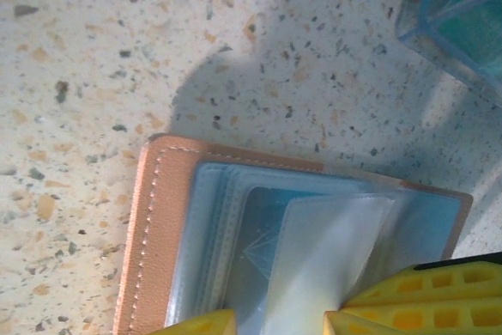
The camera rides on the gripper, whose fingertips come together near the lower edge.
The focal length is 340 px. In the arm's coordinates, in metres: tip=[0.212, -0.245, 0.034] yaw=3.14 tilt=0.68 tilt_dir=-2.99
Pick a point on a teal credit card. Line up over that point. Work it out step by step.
Teal credit card: at (253, 249)
Going straight down, the gripper lands at: (253, 305)
Gap right in the picture ≈ 0.001 m
Gap up in the picture ≈ 0.019 m
Picture right, in the arm's axes = (cos(yaw), sin(yaw)) = (cos(3.14), sin(3.14)) = (-1.000, 0.002)
Picture up, in the arm's axes = (-sin(yaw), cos(yaw)) = (-0.002, -1.000)
Move = gap right · picture right + gap up · picture up = 0.001 · (-1.000, 0.002) + 0.019 · (-0.002, -1.000) = (-0.001, -0.019) m
Target = tip + move = (0.212, -0.245) + (-0.001, -0.019) = (0.211, -0.264) m
Distance to move = √((-0.001)² + (-0.019)²) = 0.019 m
Lined up before moving (within 0.02 m)? 0.019 < 0.02, so yes
